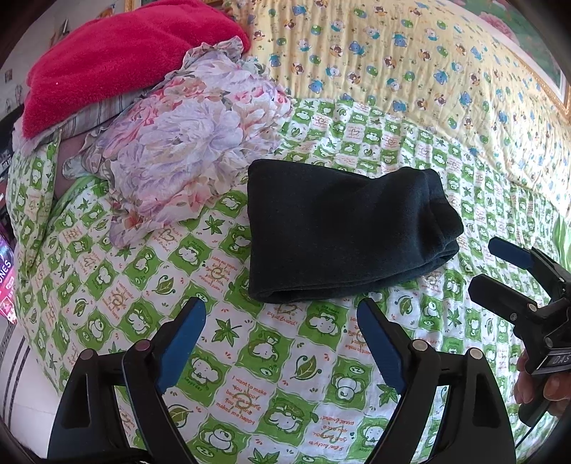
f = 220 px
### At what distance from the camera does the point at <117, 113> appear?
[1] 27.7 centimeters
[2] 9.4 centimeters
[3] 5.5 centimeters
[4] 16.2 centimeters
[1]

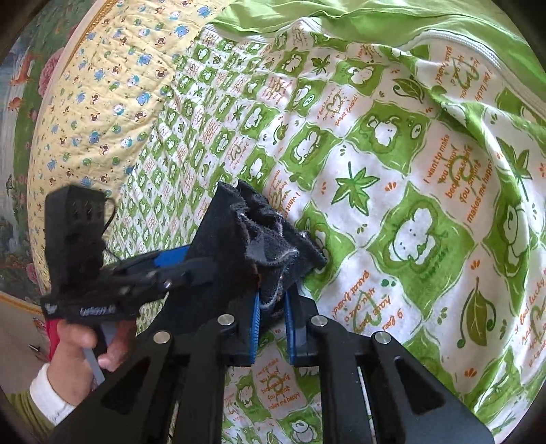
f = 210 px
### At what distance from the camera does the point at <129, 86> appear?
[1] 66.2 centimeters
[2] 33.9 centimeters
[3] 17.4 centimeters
[2]

